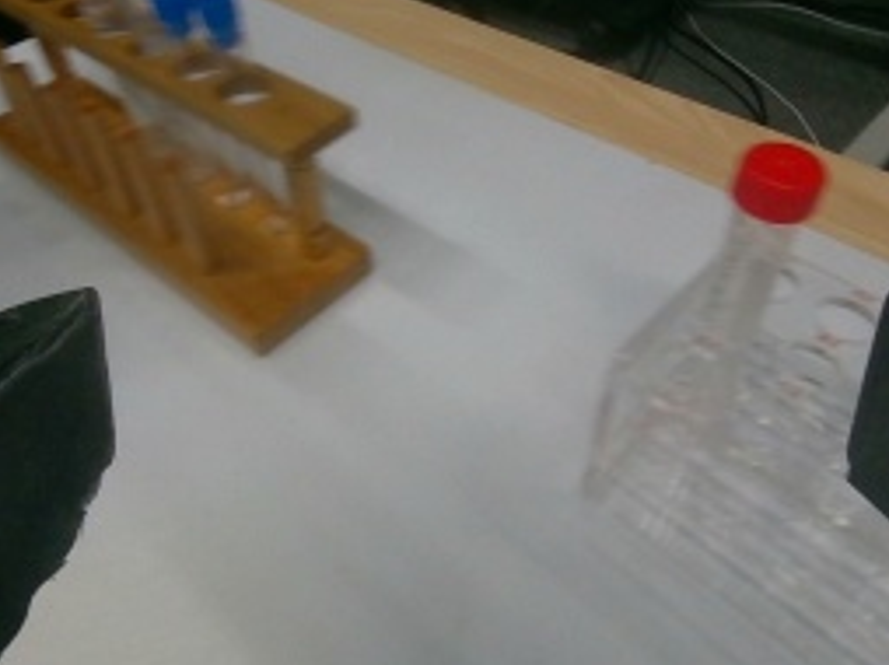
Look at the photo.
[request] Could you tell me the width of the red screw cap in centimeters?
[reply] 1.8cm
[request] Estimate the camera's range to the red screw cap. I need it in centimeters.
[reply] 18.2cm
